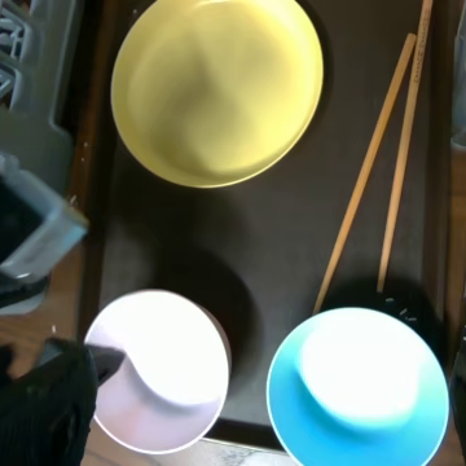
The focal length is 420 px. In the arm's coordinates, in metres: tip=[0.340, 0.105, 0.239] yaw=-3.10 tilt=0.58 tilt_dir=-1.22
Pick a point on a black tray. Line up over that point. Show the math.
Black tray: at (227, 245)
Going straight down, the gripper lands at: (327, 316)
Error right in the picture: about -0.087 m
Error up in the picture: about 0.054 m
Picture right, in the arm's axes = (cos(yaw), sin(yaw)) = (cos(-3.10), sin(-3.10)) = (-0.999, -0.042)
Picture up, in the arm's axes = (-sin(yaw), cos(yaw)) = (0.042, -0.999)
Move = error right * picture right + error up * picture up = -0.087 * (-0.999, -0.042) + 0.054 * (0.042, -0.999) = (0.089, -0.050) m
Target = tip + move = (0.340, 0.105) + (0.089, -0.050) = (0.429, 0.055) m
Distance to move = sqrt(0.089^2 + (-0.050)^2) = 0.102 m
Already lined up (within 0.02 m)? 0.102 >= 0.02, so no
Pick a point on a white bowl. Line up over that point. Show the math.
White bowl: at (161, 399)
Going straight down, the gripper lands at: (327, 316)
Error right in the picture: about -0.143 m
Error up in the picture: about -0.076 m
Picture right, in the arm's axes = (cos(yaw), sin(yaw)) = (cos(-3.10), sin(-3.10)) = (-0.999, -0.042)
Picture up, in the arm's axes = (-sin(yaw), cos(yaw)) = (0.042, -0.999)
Move = error right * picture right + error up * picture up = -0.143 * (-0.999, -0.042) + (-0.076) * (0.042, -0.999) = (0.140, 0.082) m
Target = tip + move = (0.340, 0.105) + (0.140, 0.082) = (0.480, 0.187) m
Distance to move = sqrt(0.140^2 + 0.082^2) = 0.162 m
Already lined up (within 0.02 m)? 0.162 >= 0.02, so no
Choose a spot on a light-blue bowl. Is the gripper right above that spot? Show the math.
Light-blue bowl: at (321, 442)
Going straight down, the gripper lands at: (327, 316)
Error right in the picture: about -0.007 m
Error up in the picture: about -0.092 m
Picture right, in the arm's axes = (cos(yaw), sin(yaw)) = (cos(-3.10), sin(-3.10)) = (-0.999, -0.042)
Picture up, in the arm's axes = (-sin(yaw), cos(yaw)) = (0.042, -0.999)
Move = error right * picture right + error up * picture up = -0.007 * (-0.999, -0.042) + (-0.092) * (0.042, -0.999) = (0.003, 0.092) m
Target = tip + move = (0.340, 0.105) + (0.003, 0.092) = (0.343, 0.197) m
Distance to move = sqrt(0.003^2 + 0.092^2) = 0.092 m
Lined up (within 0.02 m)? 0.092 >= 0.02, so no
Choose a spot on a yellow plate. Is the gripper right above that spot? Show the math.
Yellow plate: at (218, 69)
Going straight down, the gripper lands at: (327, 316)
Error right in the picture: about -0.094 m
Error up in the picture: about 0.208 m
Picture right, in the arm's axes = (cos(yaw), sin(yaw)) = (cos(-3.10), sin(-3.10)) = (-0.999, -0.042)
Picture up, in the arm's axes = (-sin(yaw), cos(yaw)) = (0.042, -0.999)
Move = error right * picture right + error up * picture up = -0.094 * (-0.999, -0.042) + 0.208 * (0.042, -0.999) = (0.103, -0.204) m
Target = tip + move = (0.340, 0.105) + (0.103, -0.204) = (0.443, -0.099) m
Distance to move = sqrt(0.103^2 + (-0.204)^2) = 0.229 m
Lined up (within 0.02 m)? 0.229 >= 0.02, so no
